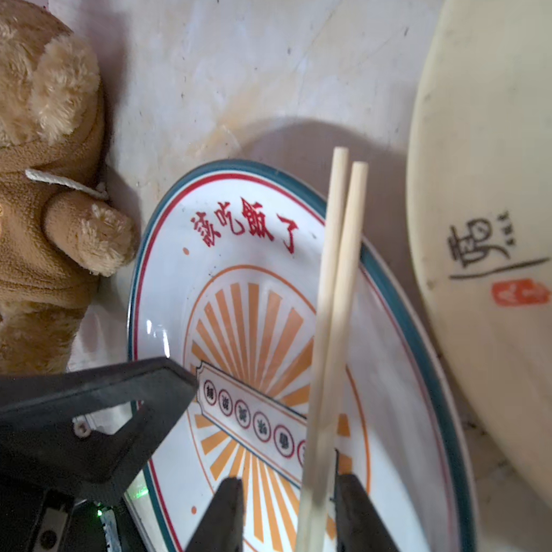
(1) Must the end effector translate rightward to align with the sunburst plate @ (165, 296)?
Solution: nope
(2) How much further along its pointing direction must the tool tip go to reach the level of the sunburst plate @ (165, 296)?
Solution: around 11.0 centimetres
